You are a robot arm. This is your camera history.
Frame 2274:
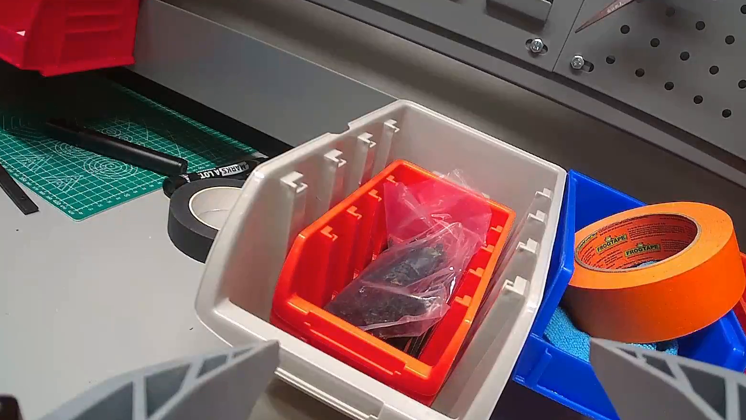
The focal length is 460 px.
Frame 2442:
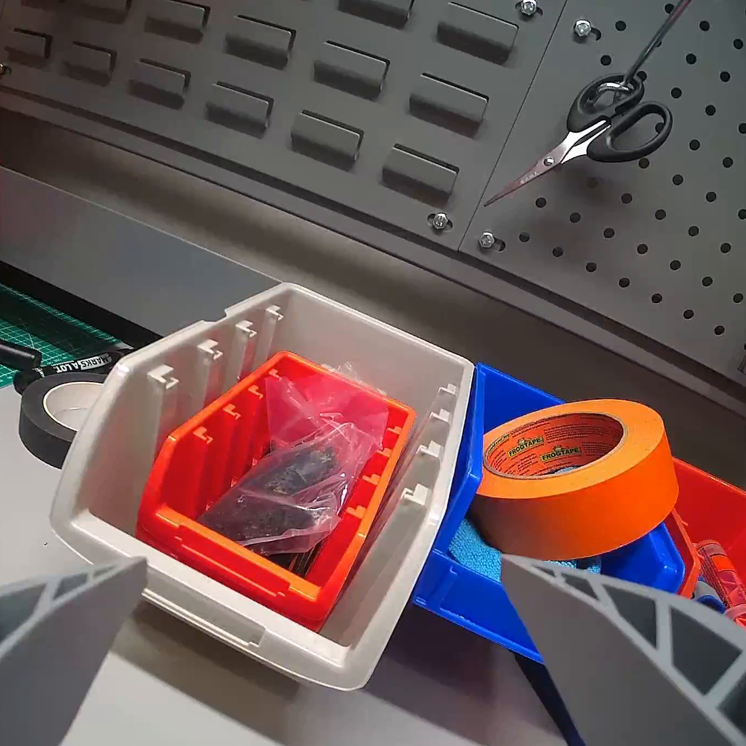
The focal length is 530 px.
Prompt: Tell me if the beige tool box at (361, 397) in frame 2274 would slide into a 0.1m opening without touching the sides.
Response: No.

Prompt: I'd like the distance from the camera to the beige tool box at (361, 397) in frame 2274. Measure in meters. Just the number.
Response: 0.211

